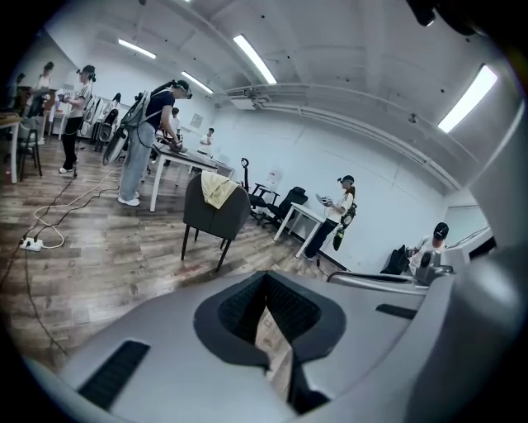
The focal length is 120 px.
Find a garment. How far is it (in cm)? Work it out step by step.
Position in the image: (219, 189)
Opposite edges: (200, 179), (228, 197)
Size in pixels = √((228 - 200)² + (197 - 179)²) = 33 px
Real size ≈ 17.0 cm
Distance = focal length · real size / size in pixels = 120 · 17.0 / 33 = 61.8 cm
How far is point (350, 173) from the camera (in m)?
2.280
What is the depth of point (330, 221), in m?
1.851
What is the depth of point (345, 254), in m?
2.249
